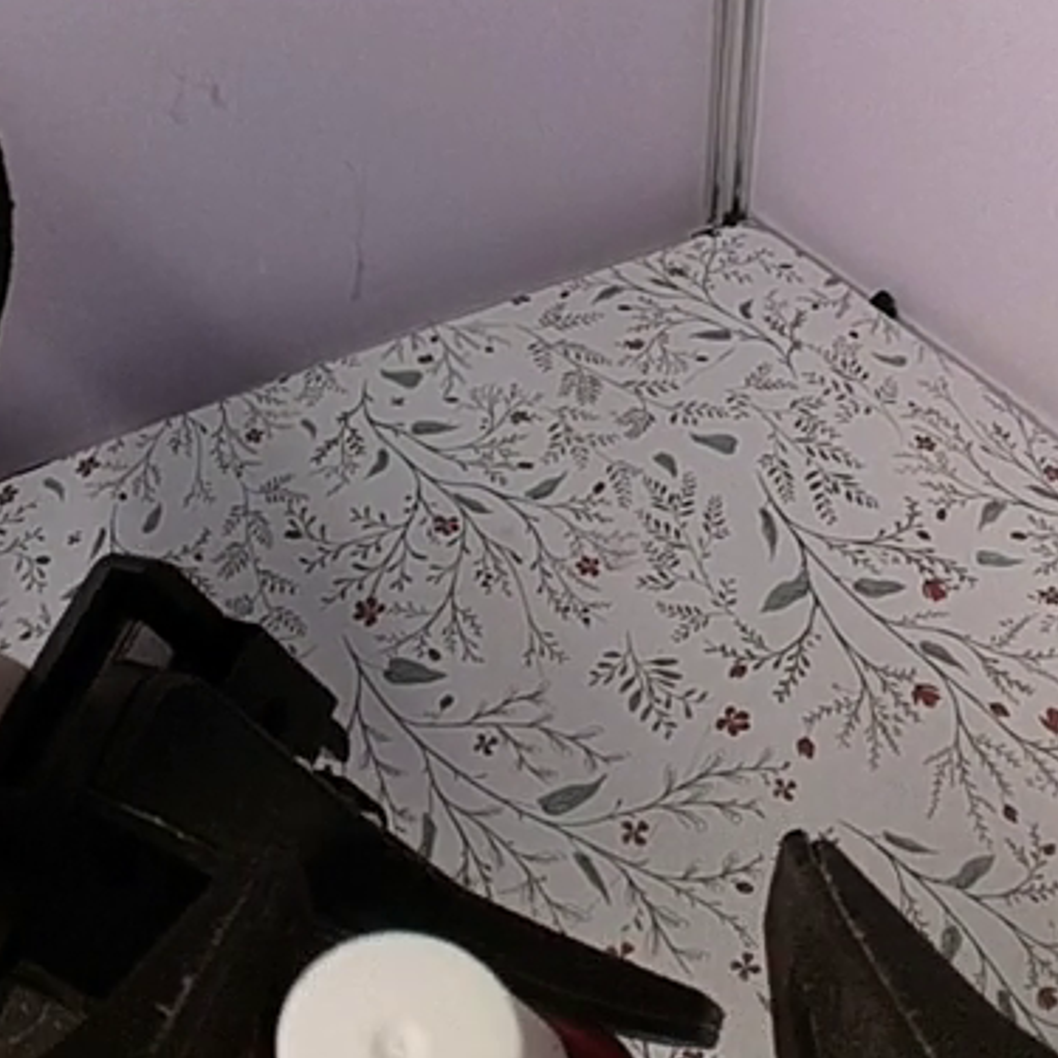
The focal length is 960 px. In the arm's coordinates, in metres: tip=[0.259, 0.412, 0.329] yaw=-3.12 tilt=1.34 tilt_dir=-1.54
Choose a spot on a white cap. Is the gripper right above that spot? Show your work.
White cap: at (393, 1008)
Where the gripper would land: (537, 931)
Offset right in the image ~ -0.007 m
Offset up in the image ~ -0.026 m
Image right, in the arm's axes = (cos(yaw), sin(yaw)) = (cos(-3.12), sin(-3.12)) = (-1.000, -0.022)
Image up, in the arm's axes = (-sin(yaw), cos(yaw)) = (0.022, -1.000)
Move = offset right * image right + offset up * image up = -0.007 * (-1.000, -0.022) + (-0.026) * (0.022, -1.000) = (0.006, 0.026) m
Goal = tip + move = (0.259, 0.412) + (0.006, 0.026) = (0.265, 0.438) m
Length of the move = sqrt(0.006**2 + 0.026**2) = 0.027 m
Lined up (within 0.02 m)? 0.027 >= 0.02, so no
